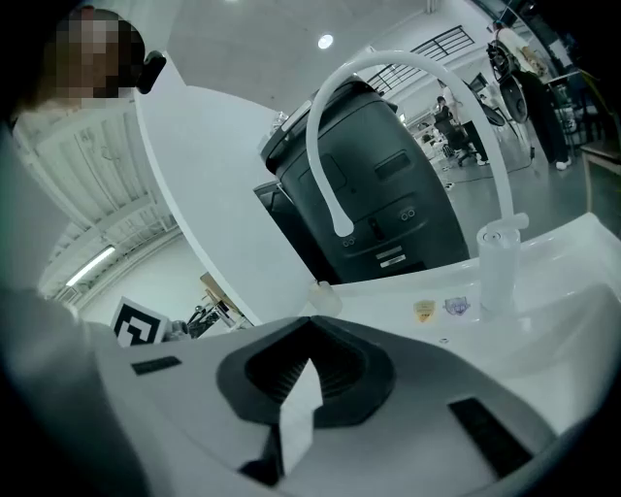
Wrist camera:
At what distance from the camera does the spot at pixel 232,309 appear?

1.205 meters

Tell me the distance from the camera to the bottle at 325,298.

0.343 meters

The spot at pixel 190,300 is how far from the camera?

2.588 meters

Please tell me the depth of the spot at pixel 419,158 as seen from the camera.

0.363 meters

